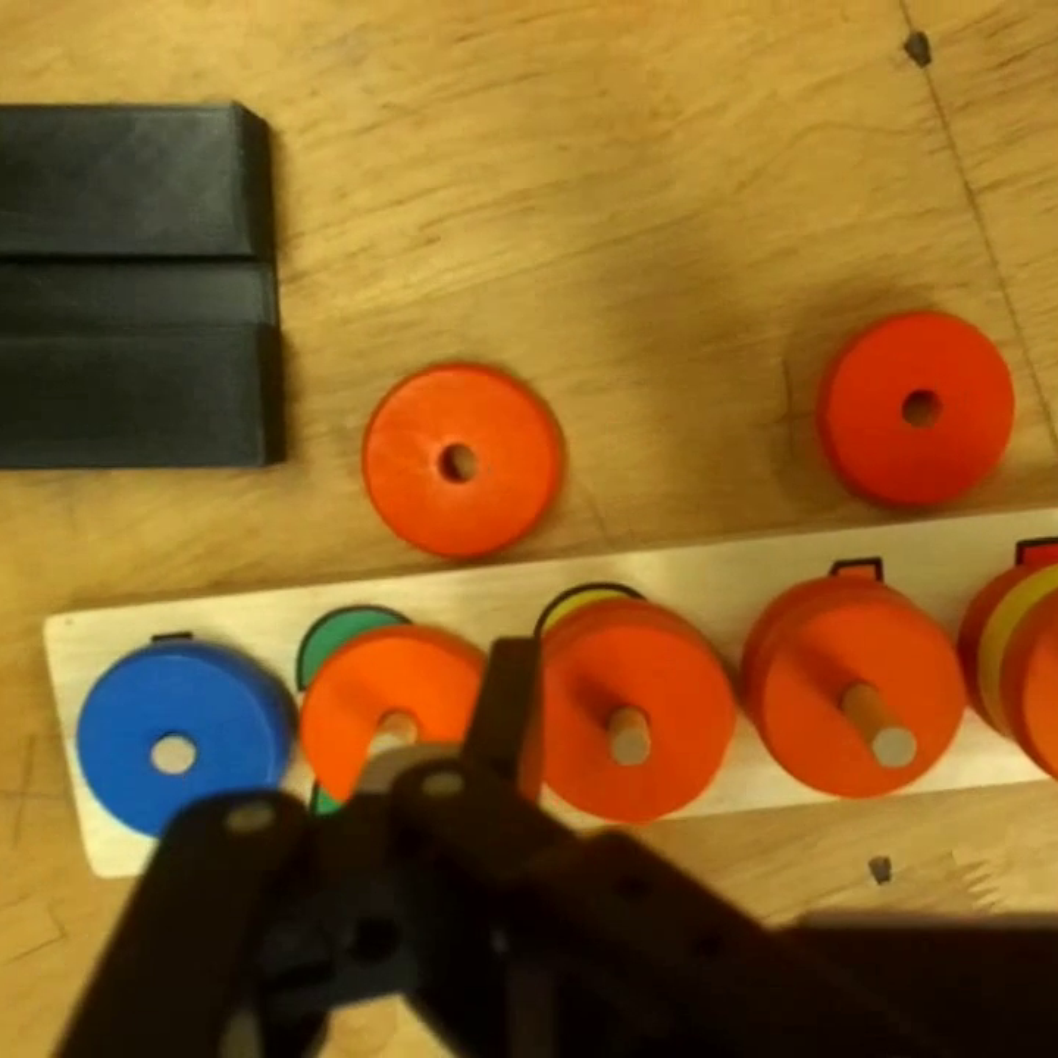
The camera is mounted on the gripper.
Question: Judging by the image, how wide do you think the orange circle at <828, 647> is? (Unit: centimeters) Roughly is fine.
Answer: 4 cm

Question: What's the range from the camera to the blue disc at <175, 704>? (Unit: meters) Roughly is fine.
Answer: 0.20 m

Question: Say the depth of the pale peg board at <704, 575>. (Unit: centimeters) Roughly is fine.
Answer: 21 cm

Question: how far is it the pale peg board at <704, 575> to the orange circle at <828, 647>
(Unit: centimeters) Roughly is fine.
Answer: 3 cm

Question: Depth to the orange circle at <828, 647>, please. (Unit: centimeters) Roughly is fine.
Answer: 19 cm

